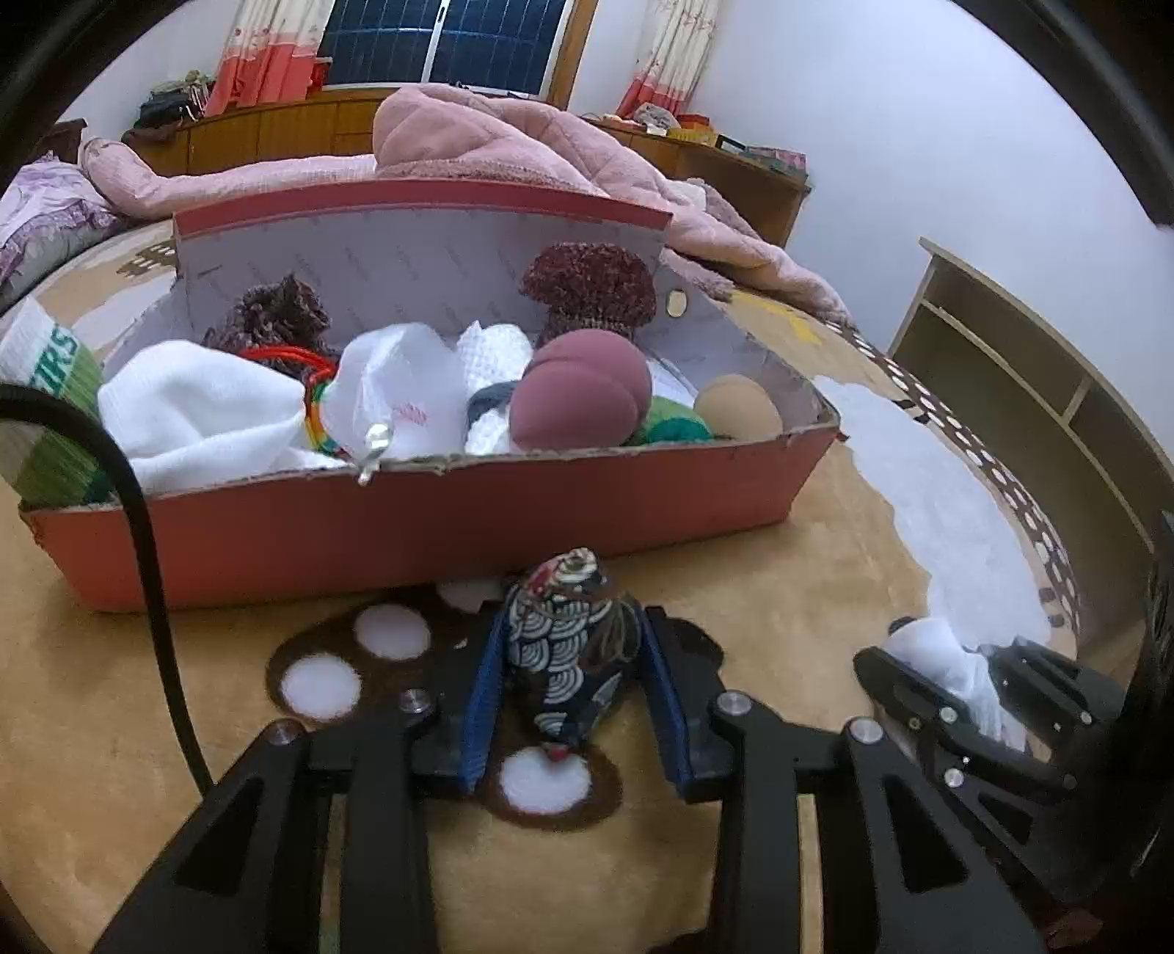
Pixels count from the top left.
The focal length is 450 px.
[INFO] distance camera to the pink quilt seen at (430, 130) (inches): 11.5
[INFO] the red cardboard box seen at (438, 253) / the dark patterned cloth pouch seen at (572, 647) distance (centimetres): 20.2
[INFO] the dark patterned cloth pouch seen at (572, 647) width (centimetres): 3.5
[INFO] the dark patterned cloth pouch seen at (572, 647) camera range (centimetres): 9.6
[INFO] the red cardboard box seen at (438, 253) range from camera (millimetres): 199
